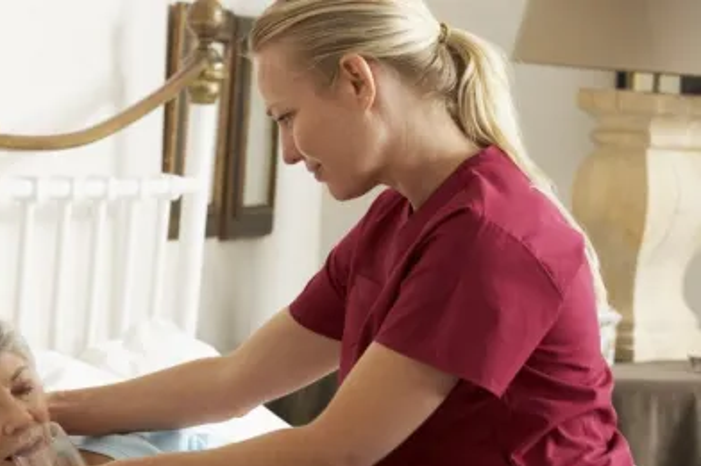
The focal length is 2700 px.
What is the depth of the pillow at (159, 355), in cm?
408.5
